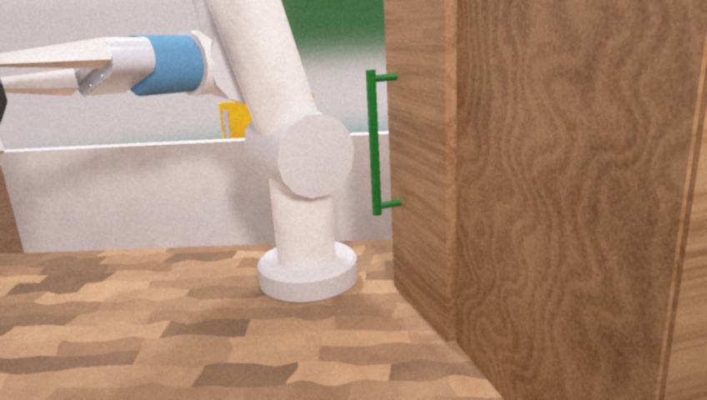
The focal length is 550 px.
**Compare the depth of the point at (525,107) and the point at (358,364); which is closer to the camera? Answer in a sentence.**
In the comparison between the point at (525,107) and the point at (358,364), the closer to the camera is the point at (525,107).

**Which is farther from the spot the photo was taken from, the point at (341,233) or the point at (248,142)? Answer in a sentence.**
Comparing the point at (248,142) and the point at (341,233), the more distant object is the point at (341,233).

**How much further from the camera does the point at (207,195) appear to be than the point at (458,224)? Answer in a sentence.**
Along the depth axis, the point at (207,195) lies beyond the point at (458,224) by 529 mm.

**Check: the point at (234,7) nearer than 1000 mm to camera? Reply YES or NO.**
YES

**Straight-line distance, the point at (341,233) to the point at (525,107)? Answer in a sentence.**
The estimated distance from the point at (525,107) to the point at (341,233) is 714 mm.

